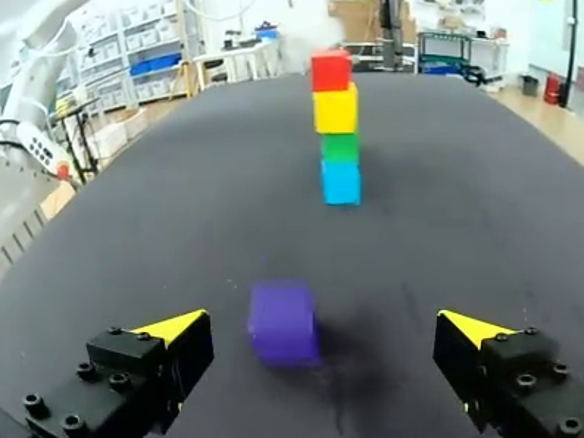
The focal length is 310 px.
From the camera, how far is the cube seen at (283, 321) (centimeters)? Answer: 13.7 cm.
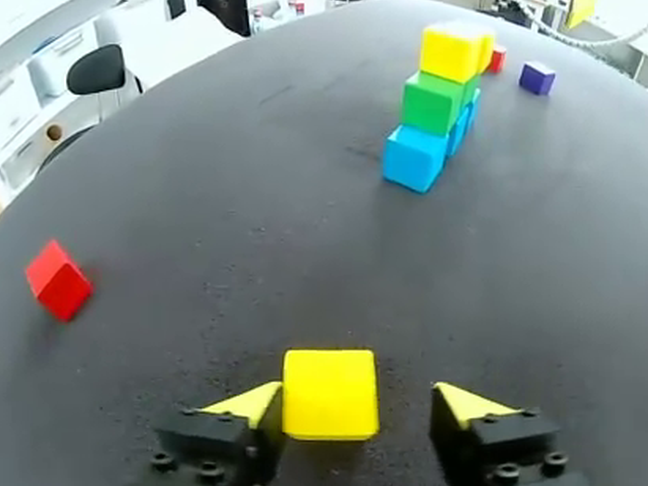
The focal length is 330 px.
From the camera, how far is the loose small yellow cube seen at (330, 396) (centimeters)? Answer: 10.4 cm.
